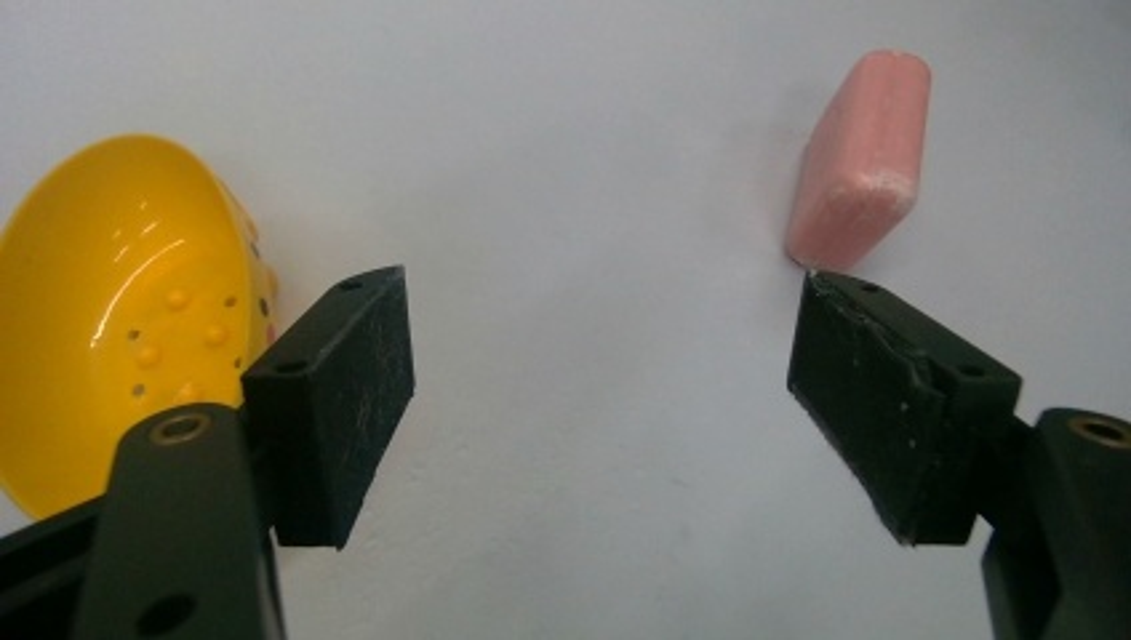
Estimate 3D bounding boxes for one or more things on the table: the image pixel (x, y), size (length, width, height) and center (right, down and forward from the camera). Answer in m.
1. pink block: [862, 161]; [0.076, 0.033, 0.054]; [0.113, -0.061, 0.233] m

